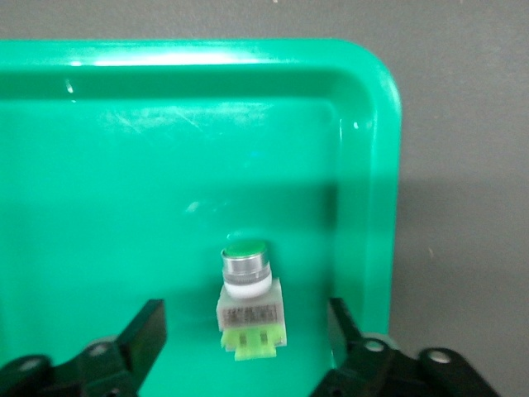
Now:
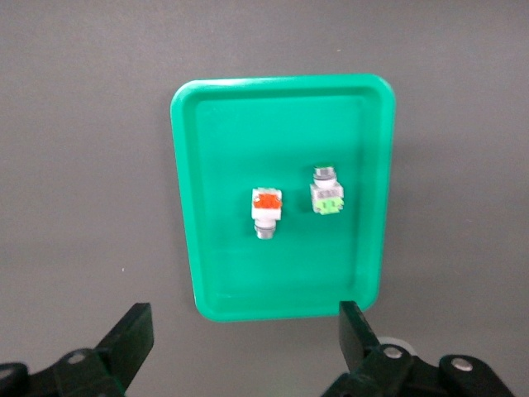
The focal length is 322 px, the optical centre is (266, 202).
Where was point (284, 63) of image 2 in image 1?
[158, 24]
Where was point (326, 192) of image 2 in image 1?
[246, 311]
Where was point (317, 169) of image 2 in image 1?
[229, 261]
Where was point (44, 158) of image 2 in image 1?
out of view
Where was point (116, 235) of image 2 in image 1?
out of view
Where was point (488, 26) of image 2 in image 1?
out of view
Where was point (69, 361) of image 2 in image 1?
on the gripper
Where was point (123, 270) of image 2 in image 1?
out of view
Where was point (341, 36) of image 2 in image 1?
out of view
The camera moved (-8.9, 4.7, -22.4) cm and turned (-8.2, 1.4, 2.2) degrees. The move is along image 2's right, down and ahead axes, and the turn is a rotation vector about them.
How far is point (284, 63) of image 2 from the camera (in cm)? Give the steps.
Same point in image 1: (158, 24)
Lens distortion: small
Without the rotation = (158, 24) rotated by (8.2, -1.4, -2.2) degrees = (130, -39)
Disparity in x = 130 - 284 = -154 px
Pixels from centre = 130 - 266 = -136 px
Depth = (focal length × move right - pixels from centre × move ahead) / disparity = (322 × (-8.9) - (-136) × (-22.4)) / (-154) = (-2865.8 - 3046.4) / (-154) = -5912.2 / (-154) = 38.4 cm
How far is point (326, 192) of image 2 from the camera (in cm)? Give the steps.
Same point in image 1: (246, 311)
Lens distortion: small
Without the rotation = (246, 311) rotated by (8.2, -1.4, -2.2) degrees = (242, 263)
Disparity in x = 242 - 326 = -84 px
Pixels from centre = 242 - 266 = -24 px
Depth = (focal length × move right - pixels from centre × move ahead) / disparity = (322 × (-8.9) - (-24) × (-22.4)) / (-84) = (-2865.8 - 537.6) / (-84) = -3403.4 / (-84) = 40.5 cm
